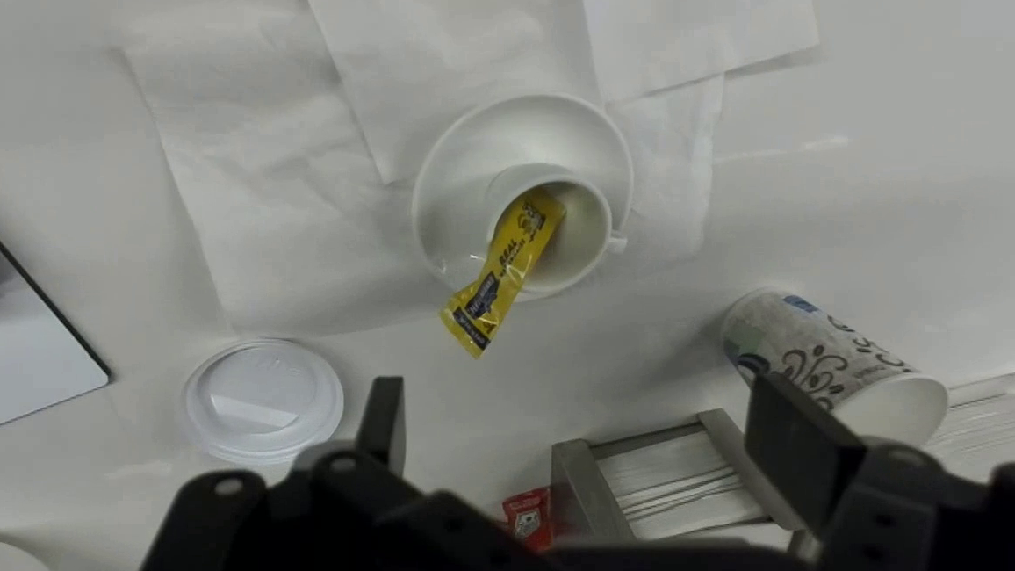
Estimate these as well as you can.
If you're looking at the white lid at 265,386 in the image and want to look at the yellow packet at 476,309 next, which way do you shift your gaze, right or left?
Right
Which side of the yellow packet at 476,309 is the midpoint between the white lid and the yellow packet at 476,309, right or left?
Left
